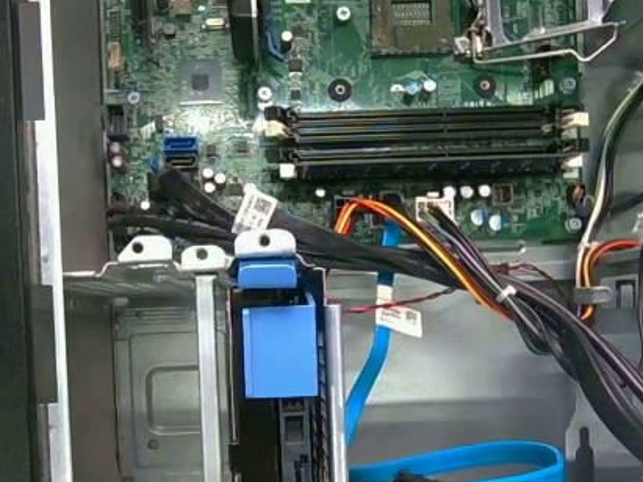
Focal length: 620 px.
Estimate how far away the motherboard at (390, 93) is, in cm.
32.0
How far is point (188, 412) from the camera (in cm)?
33.3
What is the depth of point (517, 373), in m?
0.340
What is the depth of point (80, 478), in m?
0.239
